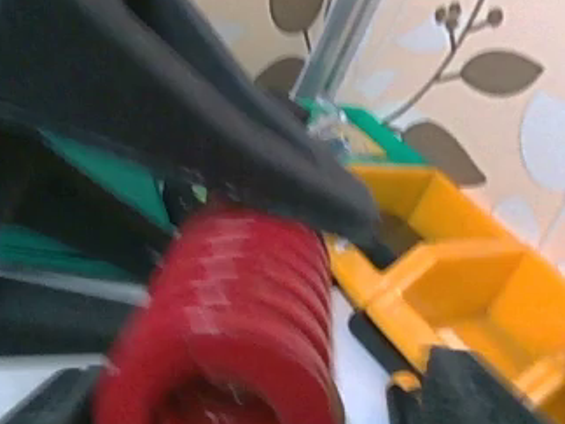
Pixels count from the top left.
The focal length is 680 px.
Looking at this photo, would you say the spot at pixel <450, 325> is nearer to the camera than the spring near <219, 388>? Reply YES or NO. NO
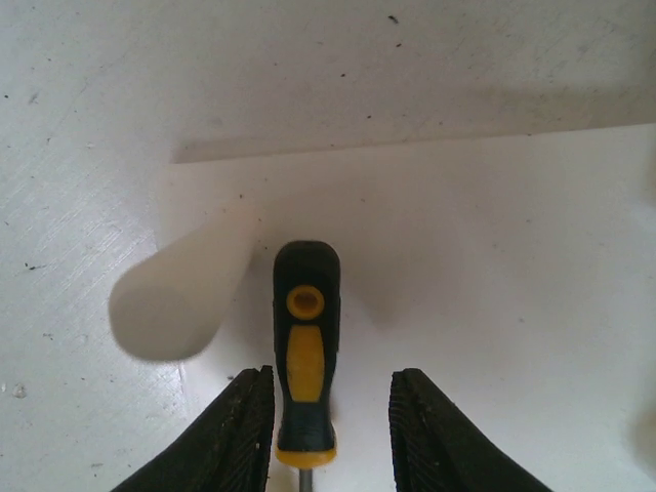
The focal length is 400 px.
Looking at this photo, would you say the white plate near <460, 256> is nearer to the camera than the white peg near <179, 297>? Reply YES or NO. NO
